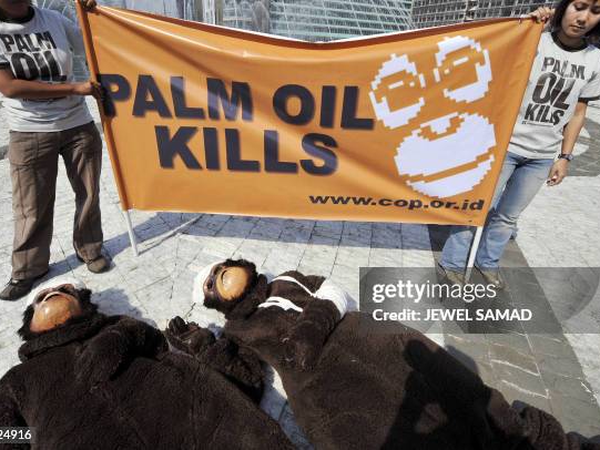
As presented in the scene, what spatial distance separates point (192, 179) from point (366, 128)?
63.0 inches

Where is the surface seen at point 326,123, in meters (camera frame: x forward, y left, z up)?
(3.05, -0.22, 0.84)

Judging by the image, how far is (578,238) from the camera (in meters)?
4.74

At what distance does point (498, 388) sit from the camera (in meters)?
2.69

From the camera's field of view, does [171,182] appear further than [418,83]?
Yes

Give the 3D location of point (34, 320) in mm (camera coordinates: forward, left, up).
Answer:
(2171, 1559, -564)

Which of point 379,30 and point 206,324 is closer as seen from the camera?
point 206,324

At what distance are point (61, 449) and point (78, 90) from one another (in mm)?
2472

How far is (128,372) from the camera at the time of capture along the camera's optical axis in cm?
204

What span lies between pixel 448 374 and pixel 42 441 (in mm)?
2078

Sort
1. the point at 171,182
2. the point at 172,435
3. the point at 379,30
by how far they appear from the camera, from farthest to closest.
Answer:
the point at 379,30 > the point at 171,182 > the point at 172,435

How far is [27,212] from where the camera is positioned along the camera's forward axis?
323 cm

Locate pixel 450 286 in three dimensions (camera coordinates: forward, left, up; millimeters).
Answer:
(3749, -1524, -622)

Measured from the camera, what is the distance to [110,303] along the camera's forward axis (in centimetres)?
335

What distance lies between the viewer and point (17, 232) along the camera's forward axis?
130 inches

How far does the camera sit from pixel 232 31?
9.28 feet

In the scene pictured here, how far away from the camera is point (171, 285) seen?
142 inches

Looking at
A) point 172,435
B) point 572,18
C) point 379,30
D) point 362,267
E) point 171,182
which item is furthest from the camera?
point 379,30

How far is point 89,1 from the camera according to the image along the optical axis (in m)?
2.73

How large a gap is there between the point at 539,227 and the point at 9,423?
570cm

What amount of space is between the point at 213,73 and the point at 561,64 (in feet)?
8.74

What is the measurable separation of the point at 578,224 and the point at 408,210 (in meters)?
3.35

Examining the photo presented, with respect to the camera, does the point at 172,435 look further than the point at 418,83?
No
